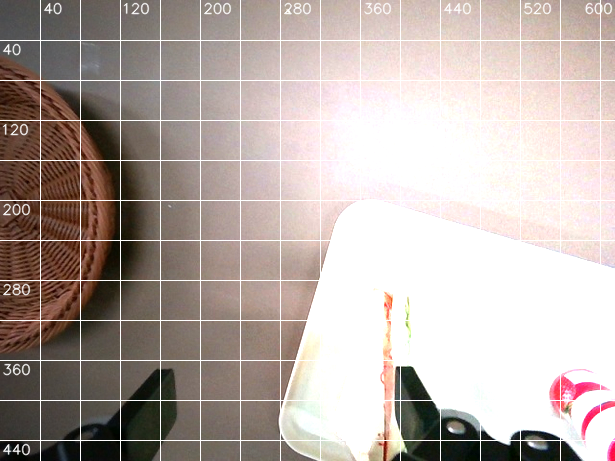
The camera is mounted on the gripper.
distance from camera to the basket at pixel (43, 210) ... 390 mm.
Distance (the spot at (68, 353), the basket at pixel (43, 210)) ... 164 mm.
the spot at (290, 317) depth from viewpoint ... 373 mm.
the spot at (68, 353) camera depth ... 422 mm.
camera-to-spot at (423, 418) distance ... 110 mm.
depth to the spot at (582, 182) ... 316 mm.
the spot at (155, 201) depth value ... 385 mm.
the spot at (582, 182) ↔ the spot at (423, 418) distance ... 303 mm.
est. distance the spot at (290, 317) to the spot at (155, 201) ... 184 mm.
